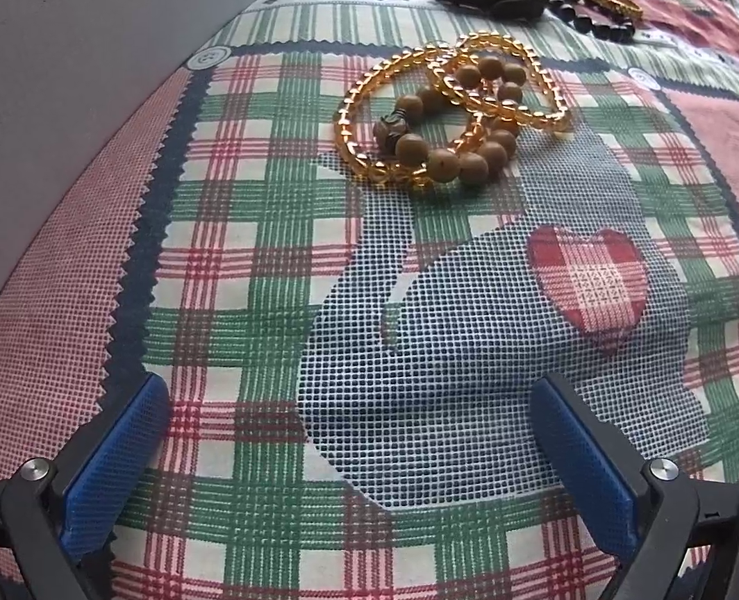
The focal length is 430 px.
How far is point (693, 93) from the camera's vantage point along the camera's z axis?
0.188 m

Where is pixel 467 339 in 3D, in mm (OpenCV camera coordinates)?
(27, 11, 115)

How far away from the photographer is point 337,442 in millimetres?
102

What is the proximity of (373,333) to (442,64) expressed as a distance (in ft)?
0.423

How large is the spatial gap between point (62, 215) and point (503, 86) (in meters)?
0.188

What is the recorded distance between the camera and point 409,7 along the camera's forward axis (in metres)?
0.205

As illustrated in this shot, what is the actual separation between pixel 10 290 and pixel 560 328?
0.188m

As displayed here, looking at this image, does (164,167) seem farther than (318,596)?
Yes

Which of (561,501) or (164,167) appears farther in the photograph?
(164,167)

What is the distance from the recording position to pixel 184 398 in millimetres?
104

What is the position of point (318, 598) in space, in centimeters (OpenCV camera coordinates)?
(-1.1, 7.1, 8.3)

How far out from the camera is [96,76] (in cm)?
12.7

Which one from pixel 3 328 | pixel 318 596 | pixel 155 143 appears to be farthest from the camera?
pixel 155 143

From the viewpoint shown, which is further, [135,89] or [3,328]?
[135,89]

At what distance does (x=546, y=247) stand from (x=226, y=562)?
130mm

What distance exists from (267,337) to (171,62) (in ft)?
0.492

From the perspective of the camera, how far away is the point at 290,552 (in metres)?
0.088

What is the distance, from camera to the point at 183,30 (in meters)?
0.164

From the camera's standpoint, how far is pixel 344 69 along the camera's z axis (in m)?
0.174

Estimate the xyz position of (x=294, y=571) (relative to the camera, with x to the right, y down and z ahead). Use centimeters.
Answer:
(-1.6, 6.4, 8.5)

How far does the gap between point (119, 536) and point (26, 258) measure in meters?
0.107

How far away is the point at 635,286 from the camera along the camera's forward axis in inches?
4.94

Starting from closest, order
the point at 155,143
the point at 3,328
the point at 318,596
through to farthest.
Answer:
the point at 318,596 → the point at 3,328 → the point at 155,143
